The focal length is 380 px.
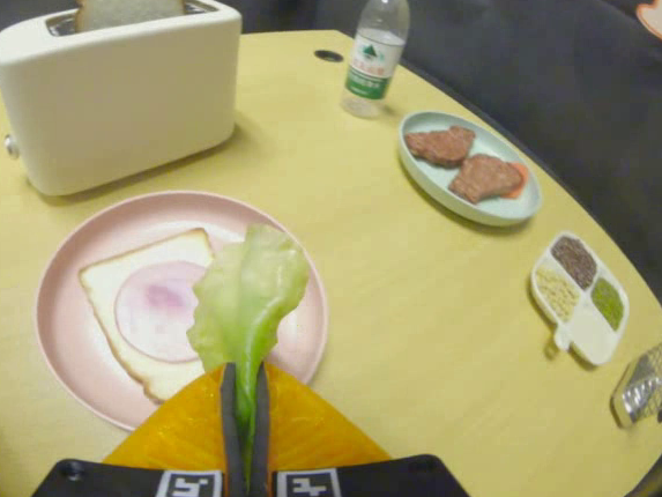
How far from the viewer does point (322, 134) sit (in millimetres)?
457

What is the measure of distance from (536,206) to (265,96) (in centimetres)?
39.8

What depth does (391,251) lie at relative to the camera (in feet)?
1.206

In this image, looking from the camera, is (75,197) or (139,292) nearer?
(139,292)

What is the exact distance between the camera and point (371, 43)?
0.400 m

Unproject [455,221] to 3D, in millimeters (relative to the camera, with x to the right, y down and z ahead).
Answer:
(142, -32, 413)

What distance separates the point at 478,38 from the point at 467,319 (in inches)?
23.89

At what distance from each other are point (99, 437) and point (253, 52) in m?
0.667

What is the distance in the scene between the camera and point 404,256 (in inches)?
14.48

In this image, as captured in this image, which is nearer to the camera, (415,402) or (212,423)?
(212,423)

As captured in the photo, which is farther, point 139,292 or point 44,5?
point 44,5

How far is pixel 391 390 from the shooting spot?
283 millimetres

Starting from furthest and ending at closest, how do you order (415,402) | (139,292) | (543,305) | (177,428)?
(543,305)
(415,402)
(139,292)
(177,428)

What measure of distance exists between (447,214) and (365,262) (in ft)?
0.436

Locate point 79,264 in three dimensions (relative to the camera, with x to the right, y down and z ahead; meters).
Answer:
(-0.187, 0.017, 0.240)

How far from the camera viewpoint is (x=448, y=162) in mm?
452

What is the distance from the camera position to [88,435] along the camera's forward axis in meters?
0.190

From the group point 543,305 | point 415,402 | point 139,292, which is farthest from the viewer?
point 543,305

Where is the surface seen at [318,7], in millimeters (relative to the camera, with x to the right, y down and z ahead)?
(4, -747, 841)

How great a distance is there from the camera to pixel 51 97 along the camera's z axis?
7.92 inches

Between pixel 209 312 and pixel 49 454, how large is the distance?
0.191 meters

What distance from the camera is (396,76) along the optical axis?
62.7 cm

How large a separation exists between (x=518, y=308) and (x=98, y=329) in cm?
38.3
